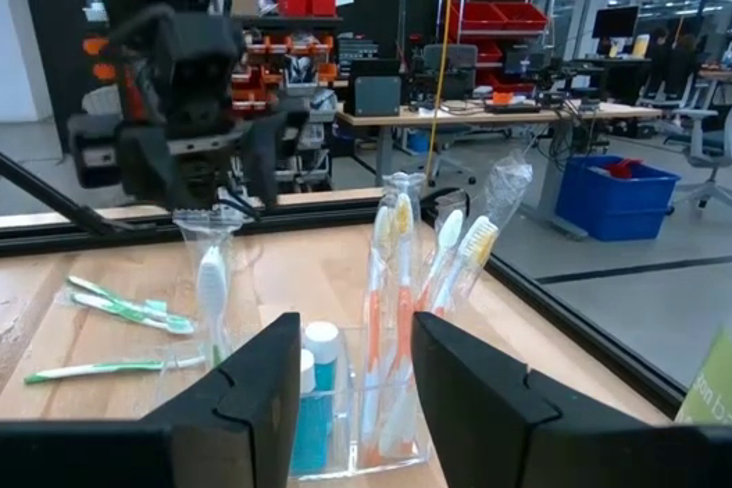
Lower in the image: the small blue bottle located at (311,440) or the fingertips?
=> the small blue bottle located at (311,440)
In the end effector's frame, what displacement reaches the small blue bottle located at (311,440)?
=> left: 1.2 centimeters, down: 16.5 centimeters and forward: 13.9 centimeters
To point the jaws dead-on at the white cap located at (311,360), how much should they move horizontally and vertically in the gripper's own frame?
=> left: 1.2 centimeters and down: 10.7 centimeters
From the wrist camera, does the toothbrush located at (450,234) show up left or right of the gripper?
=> right
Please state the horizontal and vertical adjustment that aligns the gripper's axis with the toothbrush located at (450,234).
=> right: 9.0 centimeters and down: 4.8 centimeters
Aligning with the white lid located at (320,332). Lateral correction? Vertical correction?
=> left: 0.7 centimeters and down: 10.2 centimeters
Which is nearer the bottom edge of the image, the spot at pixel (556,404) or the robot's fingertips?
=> the spot at pixel (556,404)
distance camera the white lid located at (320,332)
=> 30.5 centimeters
